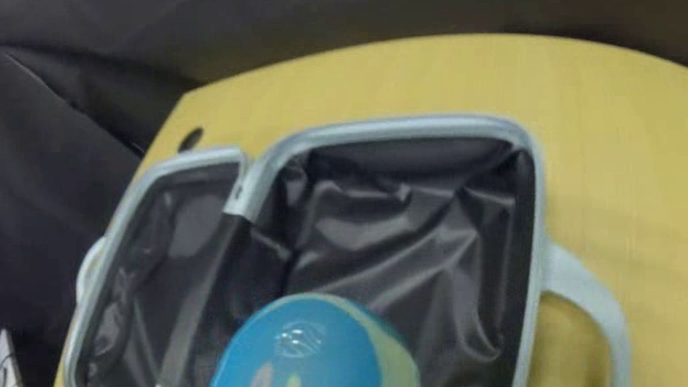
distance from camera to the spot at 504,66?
45.3cm
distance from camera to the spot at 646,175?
31.3cm
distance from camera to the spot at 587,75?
39.8cm
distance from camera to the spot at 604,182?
32.6cm
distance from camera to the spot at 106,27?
48.2cm
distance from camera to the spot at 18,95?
49.9cm
